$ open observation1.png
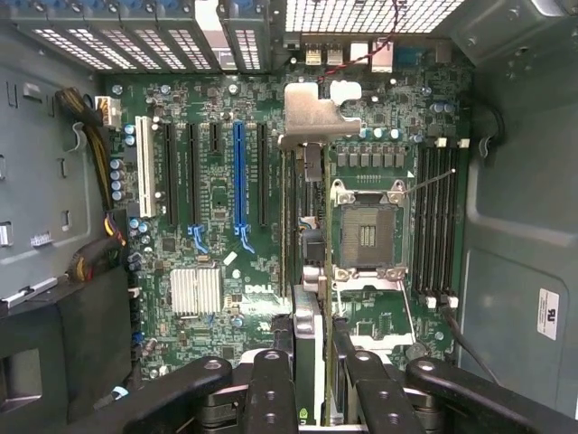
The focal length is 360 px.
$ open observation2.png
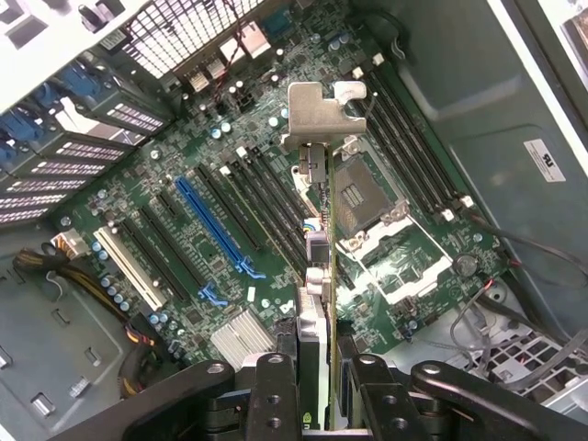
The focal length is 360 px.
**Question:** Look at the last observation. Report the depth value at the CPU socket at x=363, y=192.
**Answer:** 12.7 inches.

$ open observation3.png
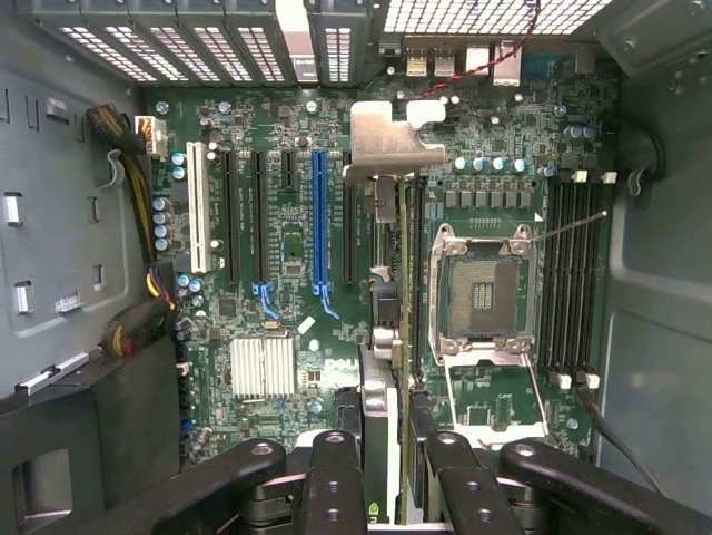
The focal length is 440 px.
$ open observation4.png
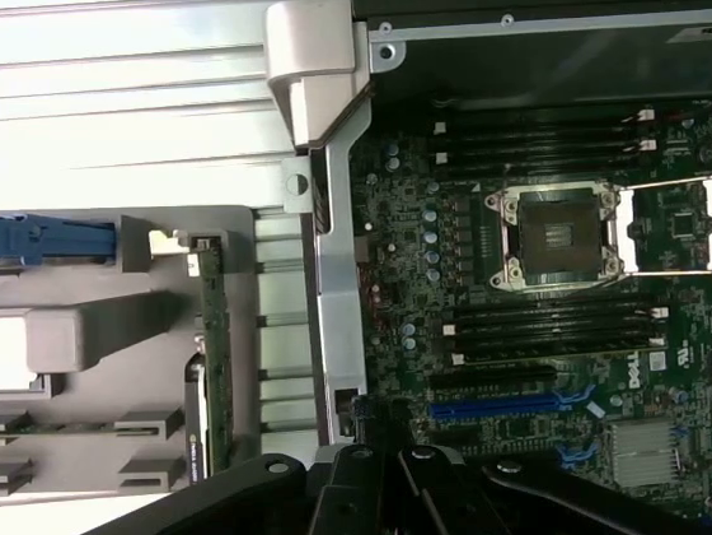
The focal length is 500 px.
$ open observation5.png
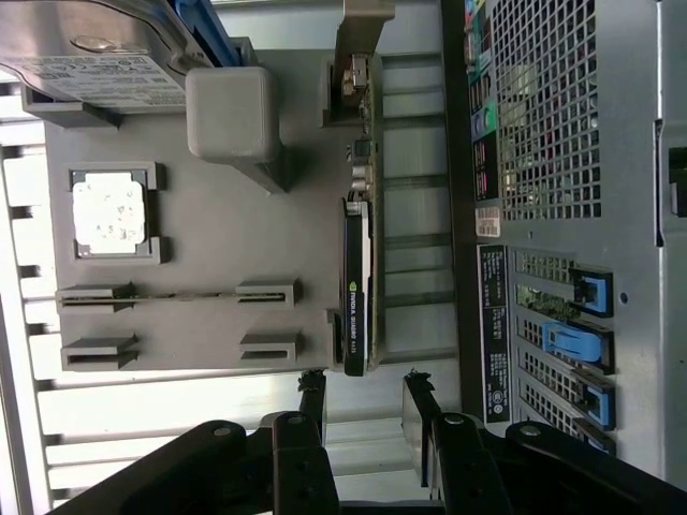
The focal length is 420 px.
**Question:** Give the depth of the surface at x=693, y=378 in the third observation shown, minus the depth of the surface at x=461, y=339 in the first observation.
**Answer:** -2.2 inches.

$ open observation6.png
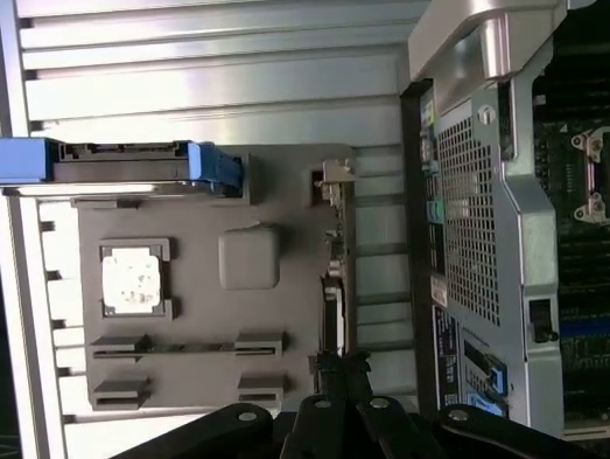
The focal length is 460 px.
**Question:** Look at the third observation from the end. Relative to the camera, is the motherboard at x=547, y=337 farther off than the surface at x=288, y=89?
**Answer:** Yes.

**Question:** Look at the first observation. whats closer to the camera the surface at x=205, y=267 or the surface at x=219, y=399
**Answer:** The surface at x=219, y=399.

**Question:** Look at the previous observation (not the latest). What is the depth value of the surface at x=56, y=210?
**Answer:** 10.7 inches.

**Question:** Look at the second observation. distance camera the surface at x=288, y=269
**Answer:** 13.0 inches.

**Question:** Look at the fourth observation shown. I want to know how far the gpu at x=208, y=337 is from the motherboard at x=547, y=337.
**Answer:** 9.0 inches.

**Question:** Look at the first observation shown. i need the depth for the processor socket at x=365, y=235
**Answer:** 12.8 inches.

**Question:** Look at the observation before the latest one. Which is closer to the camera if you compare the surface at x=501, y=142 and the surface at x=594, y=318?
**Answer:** The surface at x=594, y=318.

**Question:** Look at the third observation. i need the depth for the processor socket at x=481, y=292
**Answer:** 12.3 inches.

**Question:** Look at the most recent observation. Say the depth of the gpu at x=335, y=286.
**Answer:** 11.6 inches.

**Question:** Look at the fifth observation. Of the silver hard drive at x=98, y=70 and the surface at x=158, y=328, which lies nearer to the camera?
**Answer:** The silver hard drive at x=98, y=70.

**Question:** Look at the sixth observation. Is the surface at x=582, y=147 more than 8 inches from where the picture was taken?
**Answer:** Yes.

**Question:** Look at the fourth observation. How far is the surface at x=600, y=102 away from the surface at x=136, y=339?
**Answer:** 13.6 inches.

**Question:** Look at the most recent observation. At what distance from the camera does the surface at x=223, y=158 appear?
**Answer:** 9.9 inches.

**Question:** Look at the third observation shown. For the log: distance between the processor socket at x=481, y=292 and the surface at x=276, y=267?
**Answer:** 5.8 inches.

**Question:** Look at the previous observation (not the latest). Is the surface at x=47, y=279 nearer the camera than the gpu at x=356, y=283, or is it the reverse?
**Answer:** The gpu at x=356, y=283.

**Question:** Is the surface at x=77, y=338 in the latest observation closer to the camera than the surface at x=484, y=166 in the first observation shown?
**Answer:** No.

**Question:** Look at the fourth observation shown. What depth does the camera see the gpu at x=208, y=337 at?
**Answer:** 11.5 inches.

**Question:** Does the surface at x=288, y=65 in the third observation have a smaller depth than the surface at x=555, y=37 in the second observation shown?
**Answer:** No.

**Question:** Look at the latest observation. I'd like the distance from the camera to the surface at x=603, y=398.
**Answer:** 13.9 inches.

